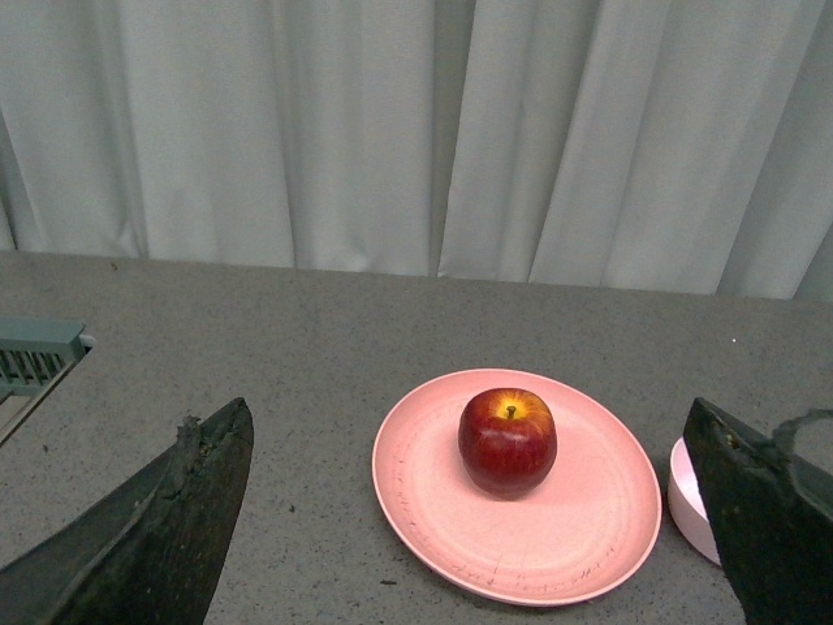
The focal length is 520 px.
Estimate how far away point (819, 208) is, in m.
0.660
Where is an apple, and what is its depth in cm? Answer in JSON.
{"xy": [508, 442], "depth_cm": 37.9}
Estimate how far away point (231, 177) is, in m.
0.659
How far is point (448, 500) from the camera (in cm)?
41.1
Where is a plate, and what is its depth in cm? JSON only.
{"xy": [560, 546], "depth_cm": 38.4}
